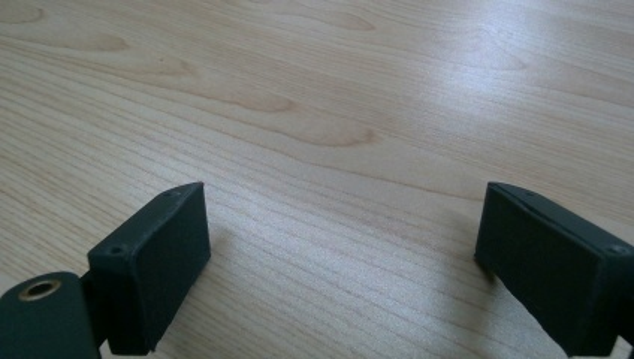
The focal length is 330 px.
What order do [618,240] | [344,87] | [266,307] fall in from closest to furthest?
[618,240], [266,307], [344,87]

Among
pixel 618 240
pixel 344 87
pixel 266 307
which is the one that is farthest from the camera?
pixel 344 87

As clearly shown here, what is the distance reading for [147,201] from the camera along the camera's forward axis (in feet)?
0.36

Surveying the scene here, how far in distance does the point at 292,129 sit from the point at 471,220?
0.232 ft

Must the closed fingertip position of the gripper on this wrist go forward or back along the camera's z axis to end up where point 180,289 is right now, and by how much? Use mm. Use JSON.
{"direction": "back", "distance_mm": 38}

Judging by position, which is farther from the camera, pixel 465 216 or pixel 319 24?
pixel 319 24

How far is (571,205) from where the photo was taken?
10.9 cm

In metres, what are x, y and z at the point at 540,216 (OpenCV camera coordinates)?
(0.049, 0.008, 0.070)

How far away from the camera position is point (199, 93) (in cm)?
13.2

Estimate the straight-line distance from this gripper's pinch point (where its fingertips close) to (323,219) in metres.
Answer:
0.01

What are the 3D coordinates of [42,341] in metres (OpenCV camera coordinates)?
(-0.038, 0.023, 0.045)

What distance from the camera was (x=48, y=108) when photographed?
12.9 cm

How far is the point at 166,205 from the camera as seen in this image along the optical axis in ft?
0.24

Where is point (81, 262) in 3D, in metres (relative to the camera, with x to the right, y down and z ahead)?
(-0.073, 0.026, 0.101)

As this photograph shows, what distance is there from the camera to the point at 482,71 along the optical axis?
0.451 ft

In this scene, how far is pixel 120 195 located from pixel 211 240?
3.7 centimetres

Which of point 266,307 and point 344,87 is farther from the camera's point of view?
point 344,87

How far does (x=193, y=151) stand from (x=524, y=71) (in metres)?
0.14

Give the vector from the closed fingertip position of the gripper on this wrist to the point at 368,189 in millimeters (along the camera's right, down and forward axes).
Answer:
(9, -3, 0)

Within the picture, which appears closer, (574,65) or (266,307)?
(266,307)

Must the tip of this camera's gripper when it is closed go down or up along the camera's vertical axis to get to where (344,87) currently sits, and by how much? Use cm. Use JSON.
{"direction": "up", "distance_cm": 4.4}

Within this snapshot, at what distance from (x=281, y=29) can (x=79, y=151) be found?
98 millimetres

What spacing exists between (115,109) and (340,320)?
0.12 metres

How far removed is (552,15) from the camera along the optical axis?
6.04 inches

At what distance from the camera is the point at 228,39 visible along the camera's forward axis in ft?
0.48

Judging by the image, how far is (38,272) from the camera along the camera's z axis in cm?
9.9

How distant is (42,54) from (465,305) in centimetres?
19.5
